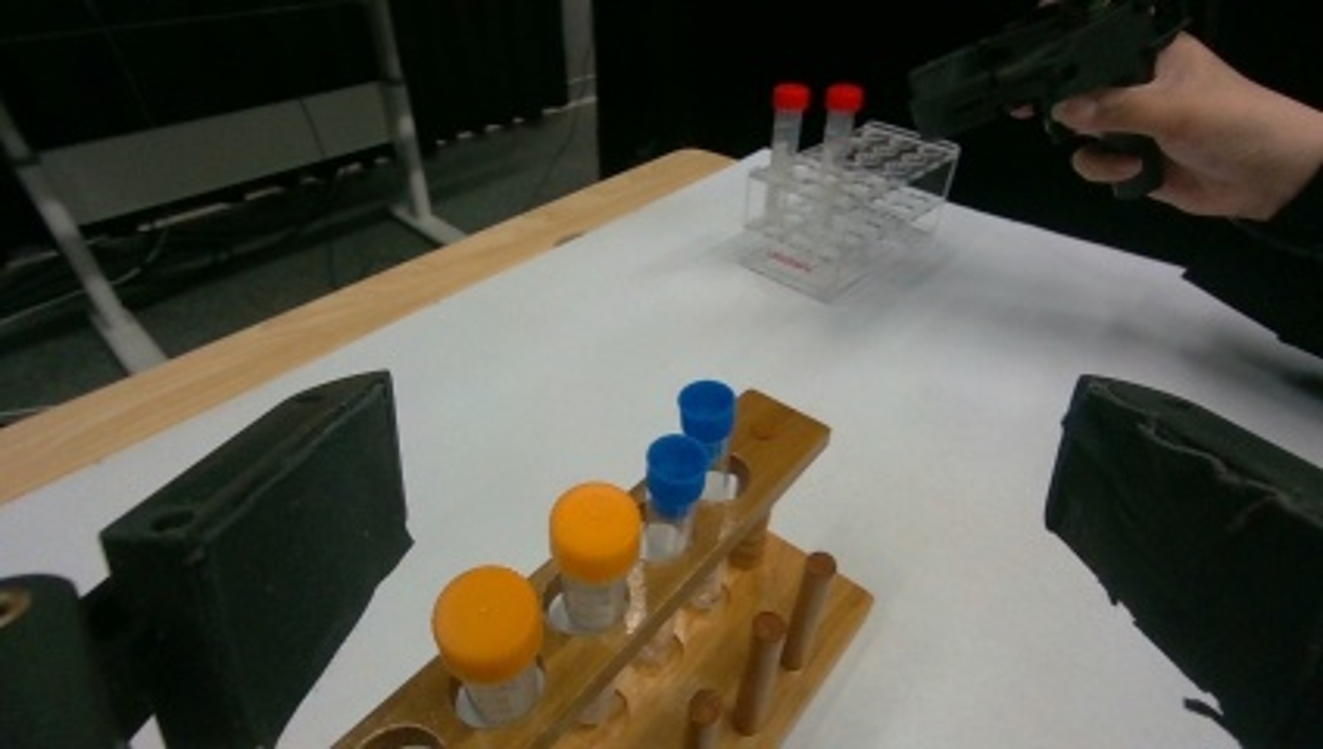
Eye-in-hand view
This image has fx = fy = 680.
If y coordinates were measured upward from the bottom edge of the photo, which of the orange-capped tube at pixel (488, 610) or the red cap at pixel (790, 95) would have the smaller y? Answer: the orange-capped tube
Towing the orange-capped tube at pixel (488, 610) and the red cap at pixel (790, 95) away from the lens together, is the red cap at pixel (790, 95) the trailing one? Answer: no
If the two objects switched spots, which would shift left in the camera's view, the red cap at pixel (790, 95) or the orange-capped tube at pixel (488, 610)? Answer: the red cap
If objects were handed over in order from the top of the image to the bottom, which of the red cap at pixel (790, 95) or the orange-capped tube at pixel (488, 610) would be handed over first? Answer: the red cap
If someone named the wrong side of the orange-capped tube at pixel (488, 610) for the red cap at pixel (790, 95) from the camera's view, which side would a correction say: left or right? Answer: right
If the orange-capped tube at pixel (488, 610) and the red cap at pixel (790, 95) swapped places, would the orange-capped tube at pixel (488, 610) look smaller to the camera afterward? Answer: yes
